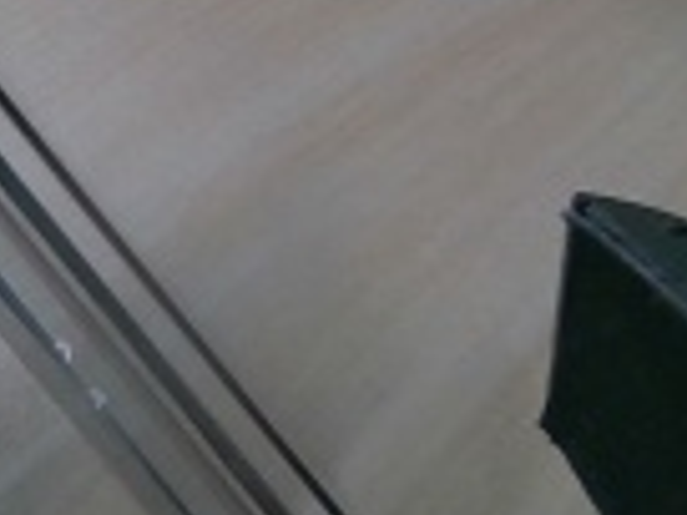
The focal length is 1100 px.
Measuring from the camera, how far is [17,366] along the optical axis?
0.362 feet

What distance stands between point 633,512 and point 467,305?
5.3 centimetres

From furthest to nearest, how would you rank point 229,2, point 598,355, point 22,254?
point 229,2
point 22,254
point 598,355

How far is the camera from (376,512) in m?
0.12

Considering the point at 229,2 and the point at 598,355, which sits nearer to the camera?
the point at 598,355

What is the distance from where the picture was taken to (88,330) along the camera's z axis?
0.380 feet

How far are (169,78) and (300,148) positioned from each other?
19 mm

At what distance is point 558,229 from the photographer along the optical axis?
15.4 centimetres

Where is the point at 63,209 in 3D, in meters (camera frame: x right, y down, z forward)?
(-0.032, -0.005, 0.120)

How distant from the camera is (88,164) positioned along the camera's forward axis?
0.12 metres

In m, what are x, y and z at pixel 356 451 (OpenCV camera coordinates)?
(0.001, 0.022, 0.125)

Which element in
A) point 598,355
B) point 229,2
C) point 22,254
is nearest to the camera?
point 598,355

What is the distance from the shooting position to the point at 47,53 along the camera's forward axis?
127mm

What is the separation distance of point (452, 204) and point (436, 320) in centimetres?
1.7

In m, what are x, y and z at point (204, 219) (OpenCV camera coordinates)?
(-0.017, -0.004, 0.128)

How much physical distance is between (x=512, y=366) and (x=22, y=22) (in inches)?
2.88

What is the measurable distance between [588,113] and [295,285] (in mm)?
59

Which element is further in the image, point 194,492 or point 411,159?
point 411,159

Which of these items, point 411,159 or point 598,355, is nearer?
point 598,355

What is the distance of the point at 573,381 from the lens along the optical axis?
0.327 feet

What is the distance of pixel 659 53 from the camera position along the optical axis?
17.9 centimetres

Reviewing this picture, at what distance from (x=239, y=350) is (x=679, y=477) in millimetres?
53

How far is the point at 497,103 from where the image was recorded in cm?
15.9
